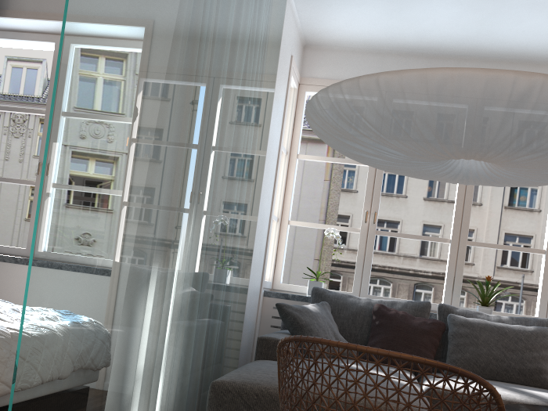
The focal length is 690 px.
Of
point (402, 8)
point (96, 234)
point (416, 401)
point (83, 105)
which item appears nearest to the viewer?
point (83, 105)

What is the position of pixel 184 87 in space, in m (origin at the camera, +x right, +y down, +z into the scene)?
(-0.35, -0.46, 2.78)

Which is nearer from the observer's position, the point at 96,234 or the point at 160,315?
the point at 96,234

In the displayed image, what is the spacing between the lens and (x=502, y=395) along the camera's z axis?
370 cm

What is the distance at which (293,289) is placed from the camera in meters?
5.41

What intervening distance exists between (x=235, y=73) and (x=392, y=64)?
232 cm

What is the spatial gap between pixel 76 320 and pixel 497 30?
392 centimetres

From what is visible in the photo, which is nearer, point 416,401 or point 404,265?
point 416,401

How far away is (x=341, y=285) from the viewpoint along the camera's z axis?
62.1 meters

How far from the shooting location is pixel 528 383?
4216 mm

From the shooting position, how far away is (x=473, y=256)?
57619mm

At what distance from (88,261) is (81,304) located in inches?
5.0

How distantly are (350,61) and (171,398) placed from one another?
343 cm

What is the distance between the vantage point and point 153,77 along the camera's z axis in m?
2.42

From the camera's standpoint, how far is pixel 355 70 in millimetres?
5589

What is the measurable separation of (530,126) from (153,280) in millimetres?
1475

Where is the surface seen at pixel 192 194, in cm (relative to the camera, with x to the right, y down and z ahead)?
(-35, -5, 304)

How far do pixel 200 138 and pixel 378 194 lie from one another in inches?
103

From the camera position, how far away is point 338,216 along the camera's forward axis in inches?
2495

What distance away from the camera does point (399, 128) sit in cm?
267

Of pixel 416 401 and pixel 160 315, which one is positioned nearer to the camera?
pixel 160 315

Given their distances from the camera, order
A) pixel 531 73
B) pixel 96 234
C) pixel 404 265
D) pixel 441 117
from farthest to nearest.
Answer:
pixel 404 265 → pixel 441 117 → pixel 531 73 → pixel 96 234

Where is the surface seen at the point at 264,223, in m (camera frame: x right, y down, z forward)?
(-0.07, 0.13, 4.82)
